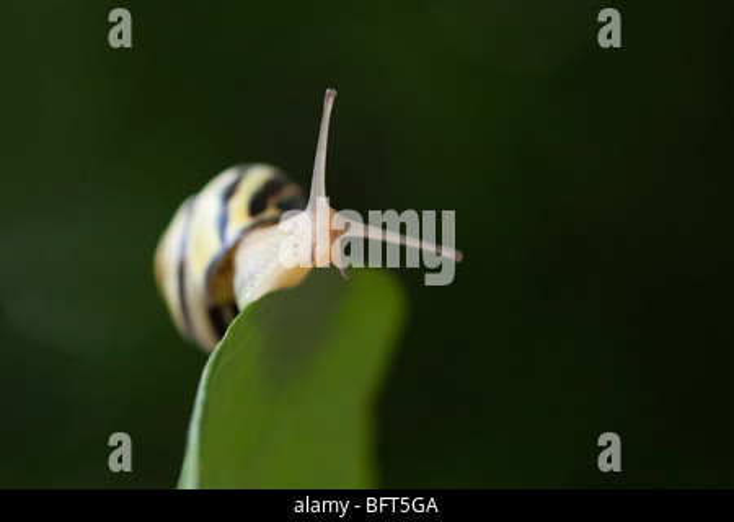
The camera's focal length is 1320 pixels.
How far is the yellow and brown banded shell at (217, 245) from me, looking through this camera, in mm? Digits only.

151

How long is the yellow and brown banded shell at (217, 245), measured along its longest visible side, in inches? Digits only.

0.8

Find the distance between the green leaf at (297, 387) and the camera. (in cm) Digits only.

13.0

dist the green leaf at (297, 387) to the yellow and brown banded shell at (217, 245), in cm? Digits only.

2.7

